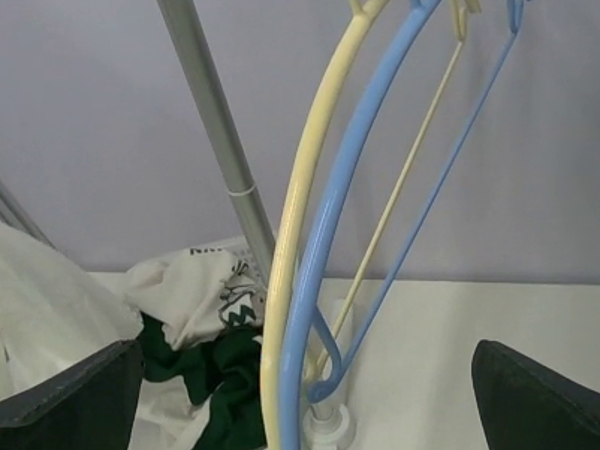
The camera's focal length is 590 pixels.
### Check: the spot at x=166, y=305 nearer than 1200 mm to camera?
yes

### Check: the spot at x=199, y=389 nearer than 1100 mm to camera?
yes

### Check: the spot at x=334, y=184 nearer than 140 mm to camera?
no

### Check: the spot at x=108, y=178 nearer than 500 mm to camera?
no

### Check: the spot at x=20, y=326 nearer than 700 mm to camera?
yes

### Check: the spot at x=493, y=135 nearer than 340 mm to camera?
no

